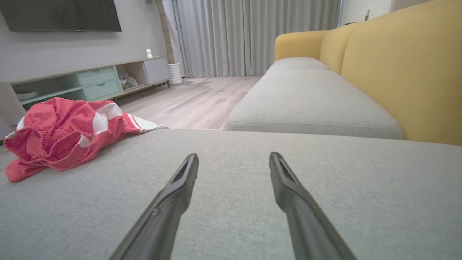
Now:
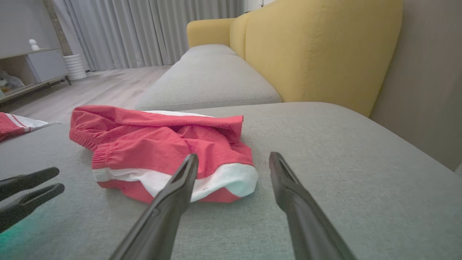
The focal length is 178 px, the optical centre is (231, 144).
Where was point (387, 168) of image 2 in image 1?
out of view
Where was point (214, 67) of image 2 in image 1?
[310, 83]
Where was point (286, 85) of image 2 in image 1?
[414, 115]
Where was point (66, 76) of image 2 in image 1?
[167, 81]
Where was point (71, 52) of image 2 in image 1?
[174, 61]
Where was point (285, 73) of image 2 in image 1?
[414, 99]
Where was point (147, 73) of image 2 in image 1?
[231, 82]
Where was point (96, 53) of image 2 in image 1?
[192, 63]
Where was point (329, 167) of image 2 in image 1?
out of view
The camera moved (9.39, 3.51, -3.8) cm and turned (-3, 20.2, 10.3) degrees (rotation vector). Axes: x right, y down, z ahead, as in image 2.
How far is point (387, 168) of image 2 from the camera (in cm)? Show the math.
In image 1: out of view, so can't triangulate
Estimated depth ≈ 24.9 cm
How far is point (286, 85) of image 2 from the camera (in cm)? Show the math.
In image 1: (414, 115)
Lens distortion: too large to triangulate
Estimated depth ≈ 67.0 cm
